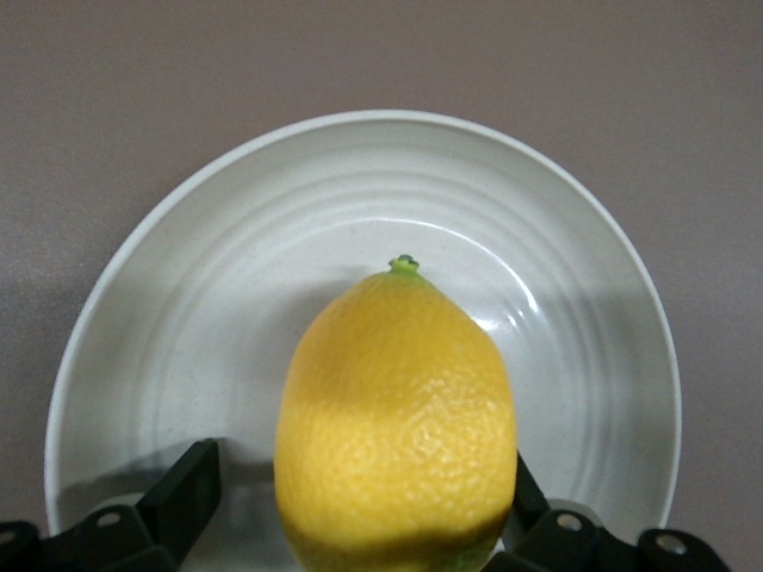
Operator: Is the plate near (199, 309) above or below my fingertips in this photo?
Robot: above
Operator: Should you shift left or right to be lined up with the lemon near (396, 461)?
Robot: right
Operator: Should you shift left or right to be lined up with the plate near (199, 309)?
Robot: left
